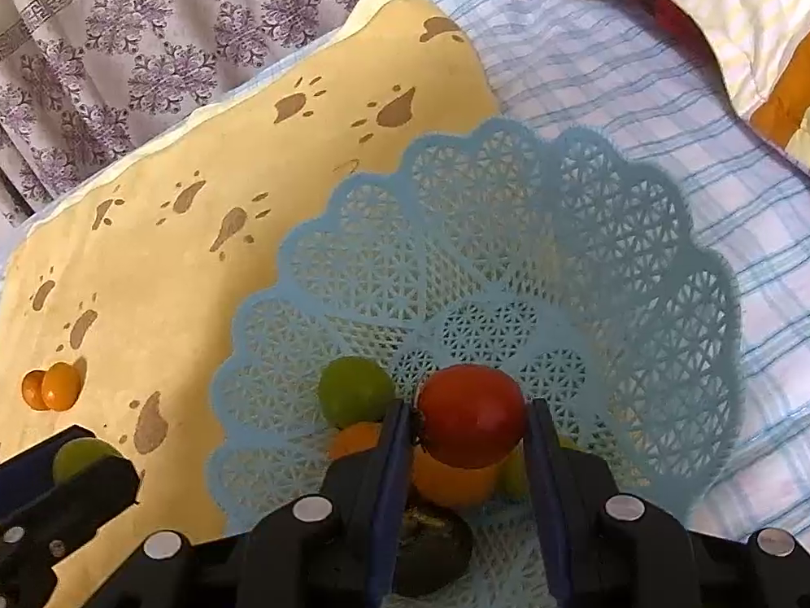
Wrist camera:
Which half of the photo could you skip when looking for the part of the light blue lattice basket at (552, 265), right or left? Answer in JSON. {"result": "left"}
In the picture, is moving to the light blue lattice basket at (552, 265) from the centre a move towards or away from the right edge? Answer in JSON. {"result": "towards"}
